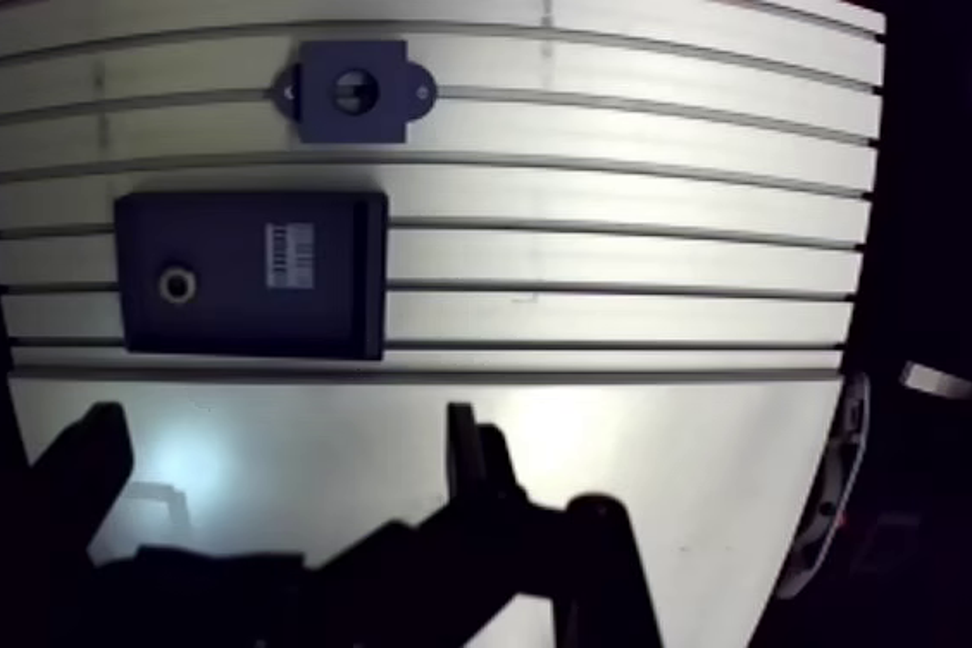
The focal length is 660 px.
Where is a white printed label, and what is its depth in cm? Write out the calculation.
Location: (290, 240)
Opposite edges: (290, 223), (290, 288)
Size in pixels = 288 - 223 = 65 px
Actual size ≈ 5.1 cm
Depth = focal length × actual size / size in pixels = 660 × 5.1 / 65 = 51.8 cm
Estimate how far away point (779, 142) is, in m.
0.474
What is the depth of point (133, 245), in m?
0.488
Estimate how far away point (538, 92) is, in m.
0.470
